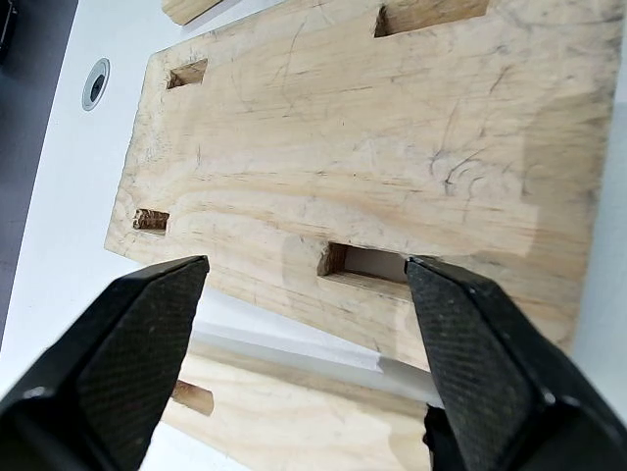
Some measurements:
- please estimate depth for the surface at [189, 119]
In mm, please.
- 166 mm, roughly.
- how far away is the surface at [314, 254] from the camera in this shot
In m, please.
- I'd estimate 0.112 m.
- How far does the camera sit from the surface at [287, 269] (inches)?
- Its depth is about 4.6 in.
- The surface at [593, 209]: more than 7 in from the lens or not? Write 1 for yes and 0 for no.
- 0
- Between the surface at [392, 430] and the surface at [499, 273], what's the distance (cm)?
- They're about 6.4 cm apart.
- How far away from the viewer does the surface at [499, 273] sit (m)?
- Maybe 0.083 m.
